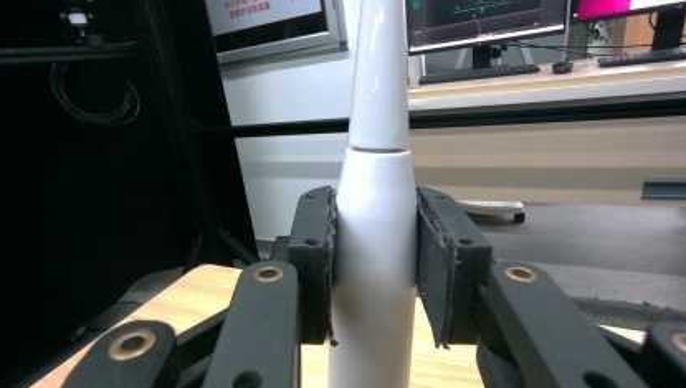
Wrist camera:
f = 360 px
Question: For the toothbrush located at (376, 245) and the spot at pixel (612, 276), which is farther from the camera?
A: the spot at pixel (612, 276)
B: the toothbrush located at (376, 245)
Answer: A: the spot at pixel (612, 276)

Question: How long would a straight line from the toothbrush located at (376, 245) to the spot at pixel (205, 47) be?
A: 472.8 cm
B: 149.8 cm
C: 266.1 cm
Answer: B: 149.8 cm

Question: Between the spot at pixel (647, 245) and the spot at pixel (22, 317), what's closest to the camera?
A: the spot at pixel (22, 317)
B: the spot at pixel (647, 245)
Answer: A: the spot at pixel (22, 317)

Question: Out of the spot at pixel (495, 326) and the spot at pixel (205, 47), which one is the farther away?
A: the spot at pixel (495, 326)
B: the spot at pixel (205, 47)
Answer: B: the spot at pixel (205, 47)

